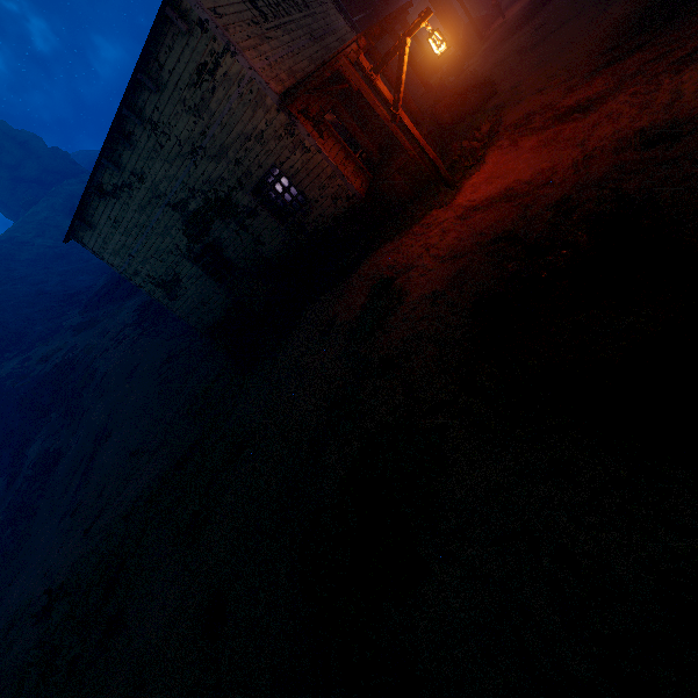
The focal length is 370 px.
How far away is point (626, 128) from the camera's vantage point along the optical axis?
5.53 m

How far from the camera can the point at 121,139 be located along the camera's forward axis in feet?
35.6

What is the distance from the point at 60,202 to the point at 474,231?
3303 inches

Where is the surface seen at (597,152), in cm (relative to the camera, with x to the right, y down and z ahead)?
(371, -293, 565)

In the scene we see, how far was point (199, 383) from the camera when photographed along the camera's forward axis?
15.4 m

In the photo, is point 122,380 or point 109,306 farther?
point 109,306

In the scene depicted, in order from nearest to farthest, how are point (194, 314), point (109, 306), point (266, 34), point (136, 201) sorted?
point (266, 34) < point (136, 201) < point (194, 314) < point (109, 306)

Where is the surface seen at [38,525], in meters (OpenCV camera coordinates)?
(-17.28, 9.84, 20.27)

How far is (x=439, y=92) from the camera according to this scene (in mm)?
14481

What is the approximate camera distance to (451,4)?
81.6ft

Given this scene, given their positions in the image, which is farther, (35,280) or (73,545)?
(35,280)

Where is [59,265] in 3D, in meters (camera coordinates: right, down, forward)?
(-41.33, -11.91, 52.26)

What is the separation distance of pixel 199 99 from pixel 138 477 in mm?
11745

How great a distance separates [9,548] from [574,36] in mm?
35187

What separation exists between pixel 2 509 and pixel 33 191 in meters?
79.4

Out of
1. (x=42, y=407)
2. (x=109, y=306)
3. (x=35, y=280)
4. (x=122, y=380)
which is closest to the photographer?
(x=122, y=380)

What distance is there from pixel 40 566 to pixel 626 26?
2429cm

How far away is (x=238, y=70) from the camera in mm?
9059

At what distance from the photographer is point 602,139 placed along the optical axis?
5.79 meters

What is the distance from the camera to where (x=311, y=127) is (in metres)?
10.0

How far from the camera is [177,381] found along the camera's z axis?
62.1 feet

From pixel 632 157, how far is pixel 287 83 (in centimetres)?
865
